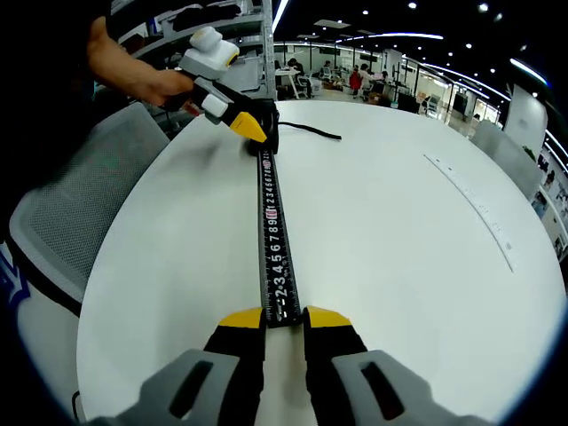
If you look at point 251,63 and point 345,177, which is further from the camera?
point 251,63

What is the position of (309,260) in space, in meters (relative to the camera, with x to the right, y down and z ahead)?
(0.018, 0.035, 0.160)

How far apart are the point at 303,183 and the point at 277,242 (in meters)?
0.108

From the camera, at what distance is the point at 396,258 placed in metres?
0.156

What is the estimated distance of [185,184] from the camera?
247mm

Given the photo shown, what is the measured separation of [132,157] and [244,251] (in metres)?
0.345

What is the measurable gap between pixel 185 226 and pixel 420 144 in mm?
517

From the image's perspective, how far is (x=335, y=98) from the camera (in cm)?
369.9

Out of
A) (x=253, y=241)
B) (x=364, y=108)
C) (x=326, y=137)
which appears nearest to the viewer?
(x=253, y=241)

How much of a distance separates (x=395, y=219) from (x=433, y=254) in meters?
0.061

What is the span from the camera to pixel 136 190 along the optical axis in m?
0.249

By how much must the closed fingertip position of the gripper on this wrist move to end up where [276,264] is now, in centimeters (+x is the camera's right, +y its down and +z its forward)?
(-1.3, -2.8, 1.1)

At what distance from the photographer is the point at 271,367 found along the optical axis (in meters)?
0.100

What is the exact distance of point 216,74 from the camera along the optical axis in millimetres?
192

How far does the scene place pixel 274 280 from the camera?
127 millimetres

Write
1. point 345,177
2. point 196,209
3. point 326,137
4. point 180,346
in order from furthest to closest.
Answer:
point 326,137 → point 345,177 → point 196,209 → point 180,346

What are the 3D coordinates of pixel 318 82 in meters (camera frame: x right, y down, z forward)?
(0.717, -3.308, 3.575)

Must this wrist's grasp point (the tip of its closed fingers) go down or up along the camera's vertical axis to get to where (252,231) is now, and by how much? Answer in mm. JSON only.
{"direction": "up", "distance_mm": 51}

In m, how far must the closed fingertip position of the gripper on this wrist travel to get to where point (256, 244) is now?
0.070

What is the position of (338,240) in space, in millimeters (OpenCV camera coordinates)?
(48, 19, 174)

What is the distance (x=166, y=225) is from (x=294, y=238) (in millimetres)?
153

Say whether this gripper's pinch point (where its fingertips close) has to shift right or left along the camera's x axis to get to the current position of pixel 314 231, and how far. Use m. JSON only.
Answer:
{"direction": "right", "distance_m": 0.022}

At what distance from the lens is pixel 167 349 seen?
101mm

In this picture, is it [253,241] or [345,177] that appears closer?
[253,241]

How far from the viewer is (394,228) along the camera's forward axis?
0.181m

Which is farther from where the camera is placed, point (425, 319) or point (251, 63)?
point (251, 63)

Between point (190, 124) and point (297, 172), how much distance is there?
45.8cm
